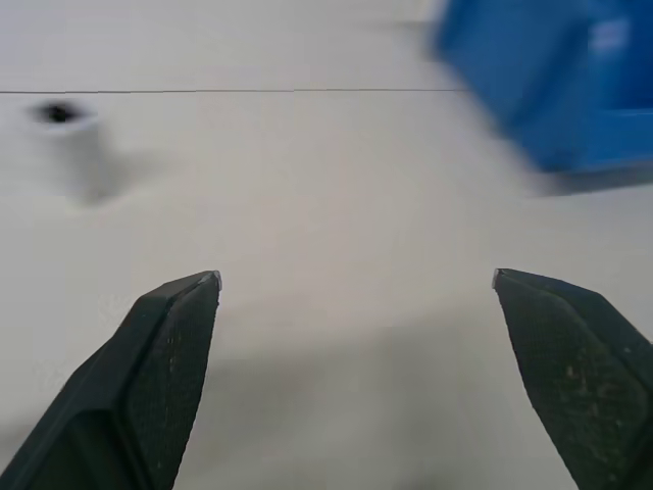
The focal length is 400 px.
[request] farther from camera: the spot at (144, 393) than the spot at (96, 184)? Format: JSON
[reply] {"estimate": false}
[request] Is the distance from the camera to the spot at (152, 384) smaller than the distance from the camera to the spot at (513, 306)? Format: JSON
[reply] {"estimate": true}
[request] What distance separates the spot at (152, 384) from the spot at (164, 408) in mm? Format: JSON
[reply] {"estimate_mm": 6}
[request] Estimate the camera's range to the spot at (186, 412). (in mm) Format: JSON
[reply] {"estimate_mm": 76}
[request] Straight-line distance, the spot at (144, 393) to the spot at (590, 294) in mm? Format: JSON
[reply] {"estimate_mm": 81}
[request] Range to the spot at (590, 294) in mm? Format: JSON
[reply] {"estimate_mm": 76}
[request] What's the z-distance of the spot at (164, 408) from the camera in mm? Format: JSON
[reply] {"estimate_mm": 67}
